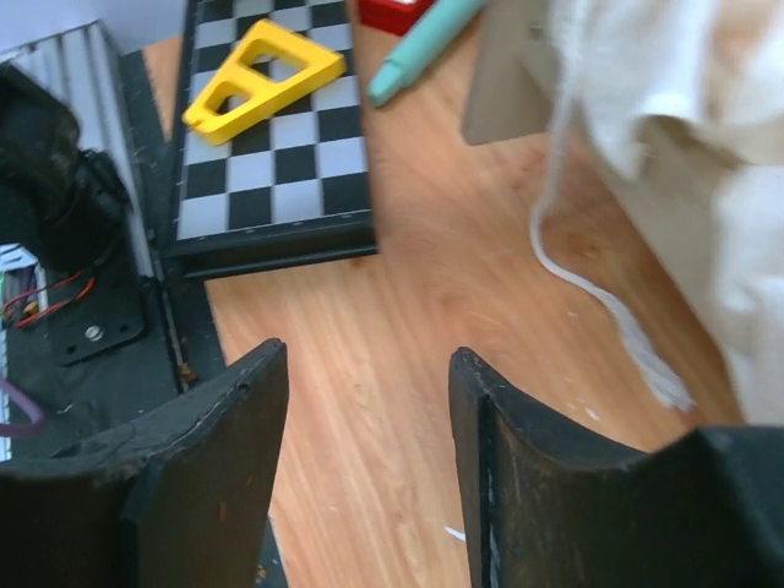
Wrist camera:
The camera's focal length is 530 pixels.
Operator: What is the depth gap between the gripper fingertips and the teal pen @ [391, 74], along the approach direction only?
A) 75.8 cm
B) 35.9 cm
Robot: B)
